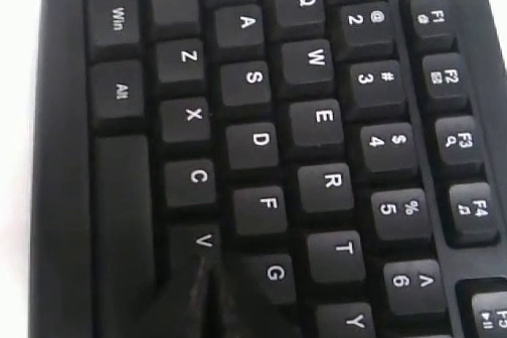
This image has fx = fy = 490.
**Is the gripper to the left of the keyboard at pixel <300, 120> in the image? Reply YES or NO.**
YES

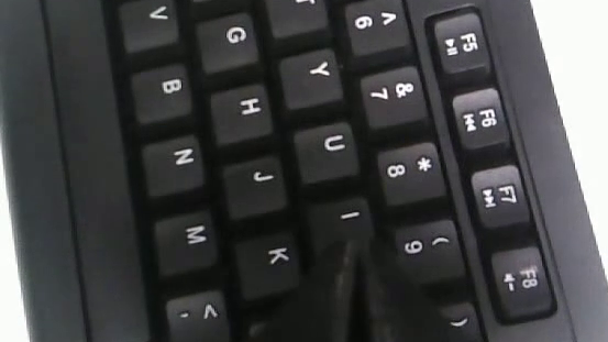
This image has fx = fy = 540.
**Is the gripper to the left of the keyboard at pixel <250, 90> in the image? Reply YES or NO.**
NO

